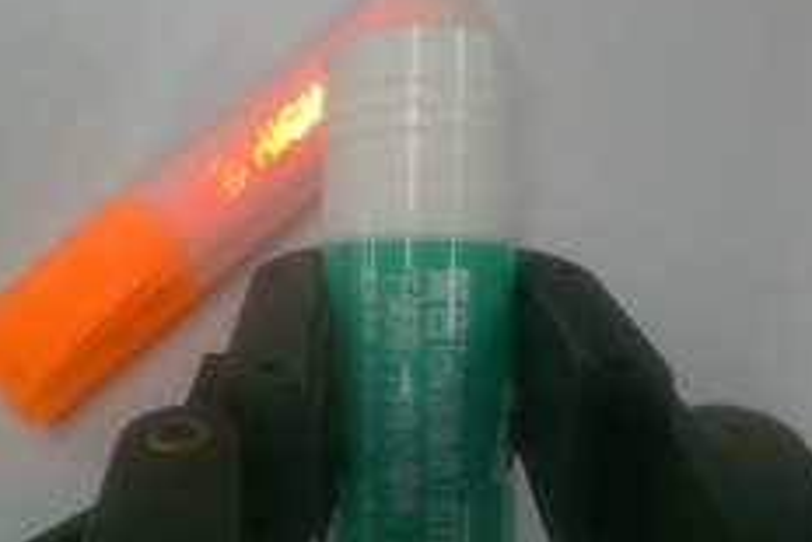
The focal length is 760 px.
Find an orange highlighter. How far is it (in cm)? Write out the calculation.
Position in the image: (78, 312)
Endpoints: (190, 140), (267, 235)
Apparent size = √((267 - 190)² + (235 - 140)²) = 122 px
True size ≈ 2.4 cm
Depth = focal length × true size / apparent size = 760 × 2.4 / 122 = 15.0 cm
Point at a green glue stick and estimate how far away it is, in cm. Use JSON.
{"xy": [421, 124], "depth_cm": 9.0}
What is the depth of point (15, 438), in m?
0.145
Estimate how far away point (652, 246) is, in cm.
15.8
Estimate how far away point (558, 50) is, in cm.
17.0
